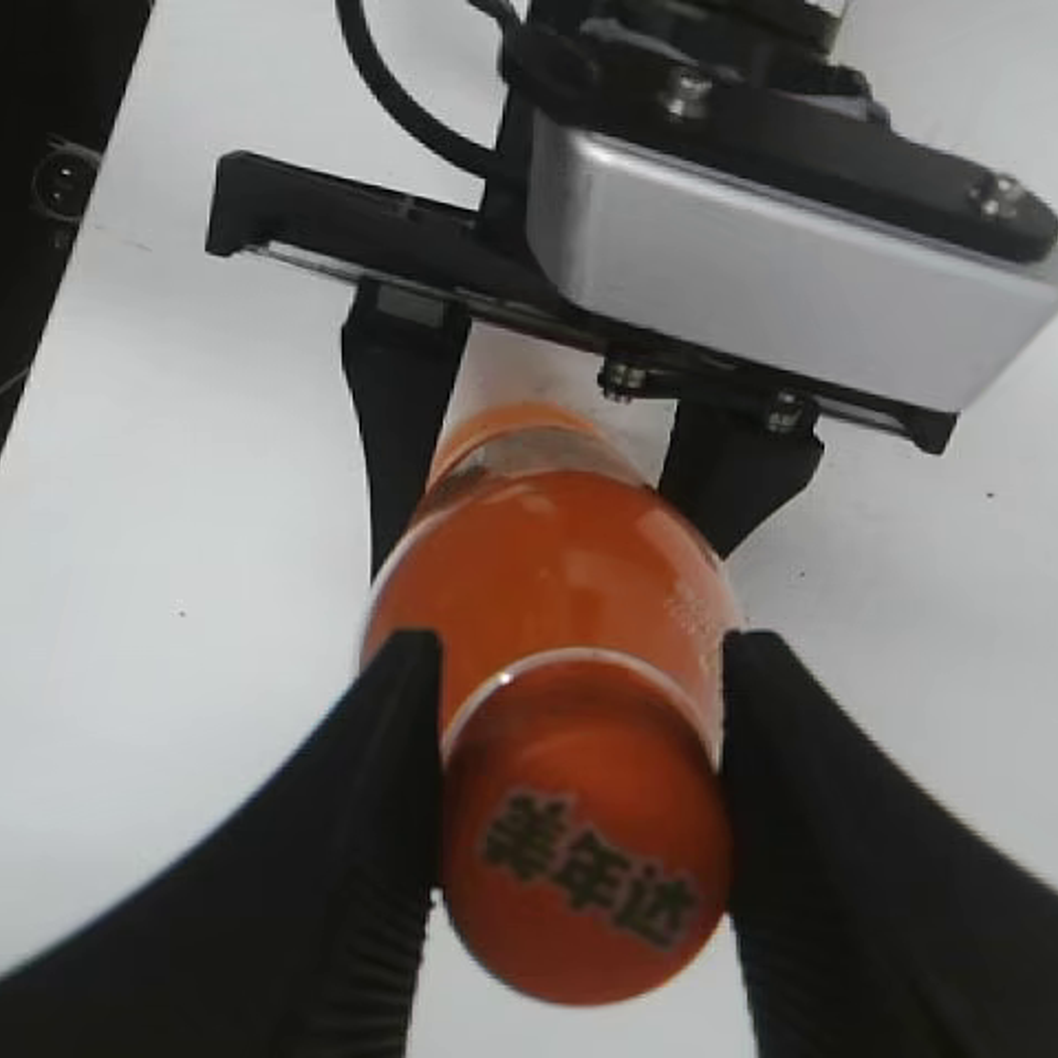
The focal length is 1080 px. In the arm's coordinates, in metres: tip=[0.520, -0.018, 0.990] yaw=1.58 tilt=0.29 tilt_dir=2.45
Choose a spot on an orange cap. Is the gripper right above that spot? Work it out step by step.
Orange cap: at (585, 865)
Where the gripper would land: (588, 716)
Error right in the image ≈ -0.004 m
Error up in the image ≈ -0.006 m
Image right, in the arm's axes = (cos(yaw), sin(yaw)) = (cos(1.58), sin(1.58)) = (-0.009, 1.000)
Image up, in the arm's axes = (-sin(yaw), cos(yaw)) = (-1.000, -0.009)
Move = error right * image right + error up * image up = -0.004 * (-0.009, 1.000) + (-0.006) * (-1.000, -0.009) = (0.006, -0.004) m
New position = tip + move = (0.520, -0.018) + (0.006, -0.004) = (0.526, -0.022) m
Length of the move = sqrt(0.006^2 + (-0.004)^2) = 0.007 m
Lined up (within 0.02 m)? 0.007 < 0.02, so yes
